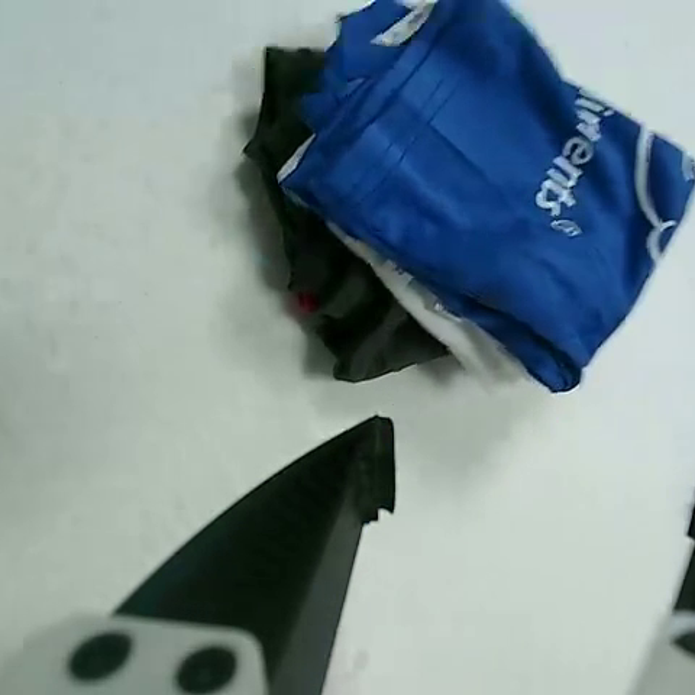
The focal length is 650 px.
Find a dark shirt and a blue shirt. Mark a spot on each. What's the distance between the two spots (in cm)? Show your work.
Dark shirt: at (316, 277), depth ≈ 30.1 cm
Blue shirt: at (497, 188), depth ≈ 28.8 cm
Difference across the image ≈ 9.0 cm
Depth difference = 30.1 − 28.8 = 1.3 cm
Total distance = √(difference across the image² + depth difference²) = √(9.0² + 1.3²) = 9.1 cm
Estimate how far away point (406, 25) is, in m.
0.308
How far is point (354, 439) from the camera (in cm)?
12.8
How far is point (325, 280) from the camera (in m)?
0.301
